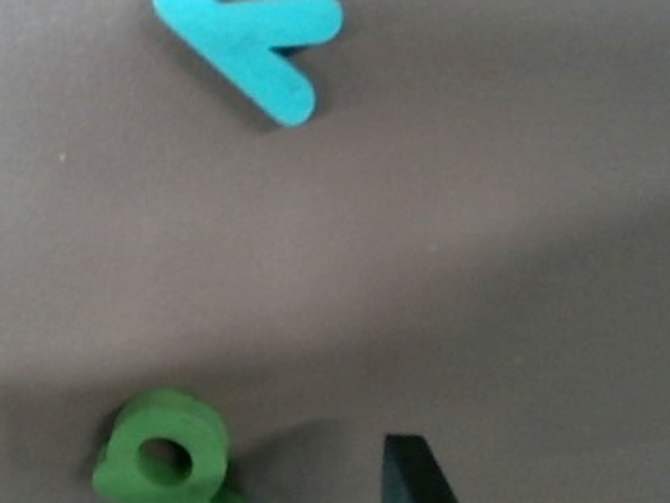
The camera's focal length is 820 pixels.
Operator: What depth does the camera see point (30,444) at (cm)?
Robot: 16.7
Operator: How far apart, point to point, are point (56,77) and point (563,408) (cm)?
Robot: 12.0
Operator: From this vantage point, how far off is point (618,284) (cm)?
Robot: 16.9
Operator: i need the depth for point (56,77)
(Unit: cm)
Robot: 14.5
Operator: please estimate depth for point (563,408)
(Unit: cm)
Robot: 17.6
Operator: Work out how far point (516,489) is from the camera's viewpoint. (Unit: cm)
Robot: 18.1
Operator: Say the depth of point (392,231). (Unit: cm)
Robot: 16.1
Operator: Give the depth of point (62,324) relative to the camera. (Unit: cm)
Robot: 16.0
